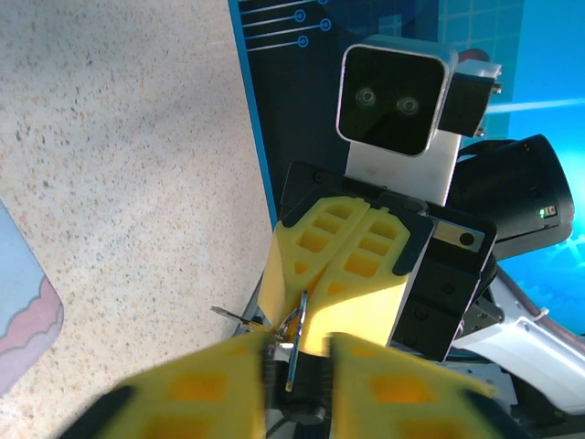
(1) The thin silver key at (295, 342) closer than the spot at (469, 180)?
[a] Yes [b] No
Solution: a
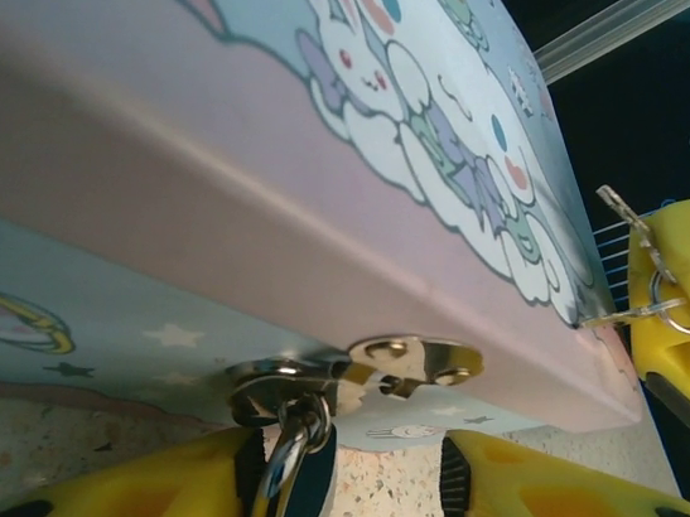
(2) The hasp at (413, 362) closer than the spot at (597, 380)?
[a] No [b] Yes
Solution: b
